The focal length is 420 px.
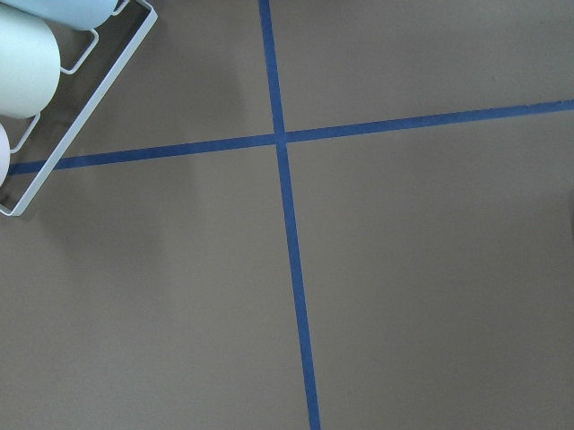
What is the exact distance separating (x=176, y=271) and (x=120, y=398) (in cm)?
12.6

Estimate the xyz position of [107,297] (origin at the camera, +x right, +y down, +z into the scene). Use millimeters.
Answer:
(-165, 74, 383)

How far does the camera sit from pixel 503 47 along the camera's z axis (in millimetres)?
393

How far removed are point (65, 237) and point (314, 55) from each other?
0.935 ft

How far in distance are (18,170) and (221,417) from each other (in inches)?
11.54

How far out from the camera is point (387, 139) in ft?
1.278

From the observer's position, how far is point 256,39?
38.8 centimetres

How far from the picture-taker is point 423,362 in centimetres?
38.7

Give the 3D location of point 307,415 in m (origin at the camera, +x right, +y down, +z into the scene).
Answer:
(0.018, 0.183, 0.385)

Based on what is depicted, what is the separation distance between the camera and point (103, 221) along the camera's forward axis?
0.384m

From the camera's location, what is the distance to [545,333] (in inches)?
15.33

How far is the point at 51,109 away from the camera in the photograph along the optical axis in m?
0.382

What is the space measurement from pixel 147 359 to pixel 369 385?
205 millimetres

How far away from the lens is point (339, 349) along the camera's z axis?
15.21 inches

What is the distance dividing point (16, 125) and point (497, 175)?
0.447 meters

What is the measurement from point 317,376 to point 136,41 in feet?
1.147

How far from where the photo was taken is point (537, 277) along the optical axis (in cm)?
39.0

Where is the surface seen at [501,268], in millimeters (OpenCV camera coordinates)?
(200, 48, 390)
